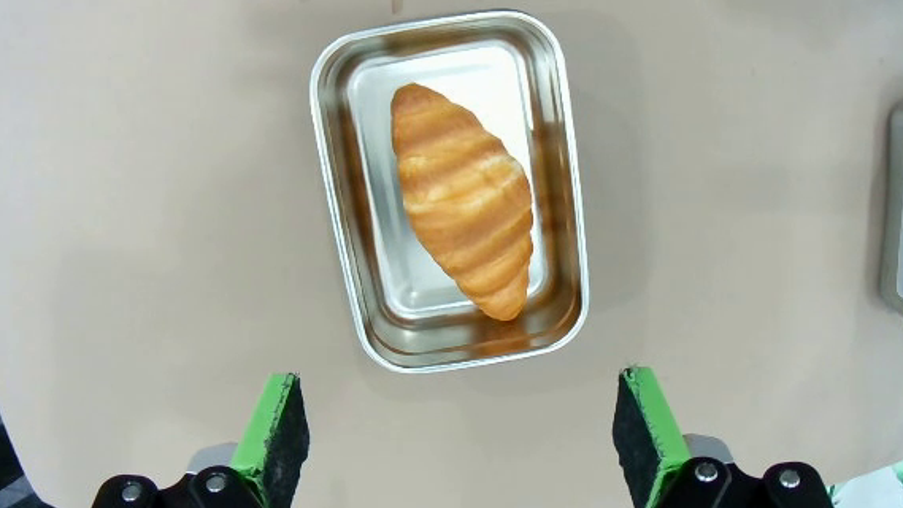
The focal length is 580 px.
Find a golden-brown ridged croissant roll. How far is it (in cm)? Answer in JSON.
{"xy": [464, 199], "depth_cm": 29.7}
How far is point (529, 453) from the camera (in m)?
0.39
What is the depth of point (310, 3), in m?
0.31
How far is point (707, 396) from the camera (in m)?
0.38
